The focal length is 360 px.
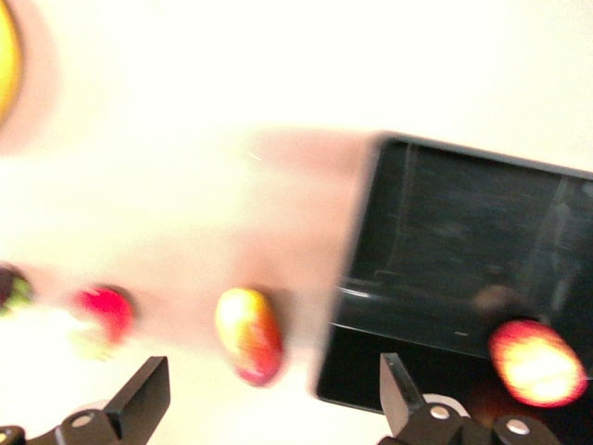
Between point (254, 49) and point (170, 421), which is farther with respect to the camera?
point (170, 421)

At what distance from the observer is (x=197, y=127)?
1.128 feet

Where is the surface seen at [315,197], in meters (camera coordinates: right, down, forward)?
(0.016, -0.029, 0.355)

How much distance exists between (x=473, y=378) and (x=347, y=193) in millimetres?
234

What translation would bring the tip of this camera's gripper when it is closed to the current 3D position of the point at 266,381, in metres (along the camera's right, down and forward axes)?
(-0.026, 0.110, 0.233)

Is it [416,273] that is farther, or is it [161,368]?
[416,273]

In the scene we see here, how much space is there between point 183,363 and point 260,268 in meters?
0.184

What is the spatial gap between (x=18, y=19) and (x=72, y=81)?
6.5 centimetres

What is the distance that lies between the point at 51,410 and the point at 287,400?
1.199 feet

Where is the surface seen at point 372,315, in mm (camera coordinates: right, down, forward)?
(81, 99, 397)

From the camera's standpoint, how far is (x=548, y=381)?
1.055ft

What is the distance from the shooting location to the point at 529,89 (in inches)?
11.72

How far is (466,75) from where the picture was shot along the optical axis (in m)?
0.299

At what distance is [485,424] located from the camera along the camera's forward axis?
322mm

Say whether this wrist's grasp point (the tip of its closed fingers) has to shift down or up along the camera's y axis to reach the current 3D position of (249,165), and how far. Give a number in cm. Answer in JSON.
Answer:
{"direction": "up", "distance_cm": 12.2}

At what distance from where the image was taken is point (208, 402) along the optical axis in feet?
1.588

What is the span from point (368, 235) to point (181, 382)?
32.3 centimetres

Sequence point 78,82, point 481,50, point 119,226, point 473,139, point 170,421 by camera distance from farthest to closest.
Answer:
point 170,421, point 119,226, point 78,82, point 473,139, point 481,50

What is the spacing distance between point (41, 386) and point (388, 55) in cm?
62.2

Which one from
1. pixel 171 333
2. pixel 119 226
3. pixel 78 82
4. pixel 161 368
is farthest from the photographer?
pixel 171 333

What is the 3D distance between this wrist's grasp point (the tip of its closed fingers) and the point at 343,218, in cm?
21.5

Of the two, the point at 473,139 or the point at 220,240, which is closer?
the point at 473,139

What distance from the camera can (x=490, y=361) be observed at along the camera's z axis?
39.9 centimetres

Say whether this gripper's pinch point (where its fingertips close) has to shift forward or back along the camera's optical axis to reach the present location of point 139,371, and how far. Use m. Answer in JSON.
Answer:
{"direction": "back", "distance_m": 0.030}

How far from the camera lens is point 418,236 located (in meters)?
0.356

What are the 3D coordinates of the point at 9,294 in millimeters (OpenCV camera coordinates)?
(-342, 80, 420)

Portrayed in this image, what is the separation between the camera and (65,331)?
381 millimetres
